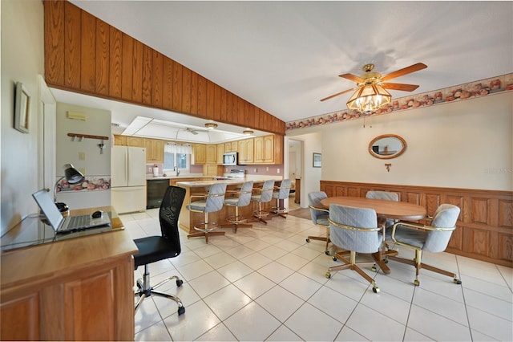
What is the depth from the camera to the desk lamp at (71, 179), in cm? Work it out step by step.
Opposite edges: (77, 169), (57, 208)
Real size parallel to the image plane ≈ 33.0 cm
Apparent size = sqrt((77 - 57)^2 + (208 - 169)^2) = 44 px
Focal length ≈ 190 px
Distance = focal length * real size / apparent size = 190 * 33.0 / 44 = 142.5 cm
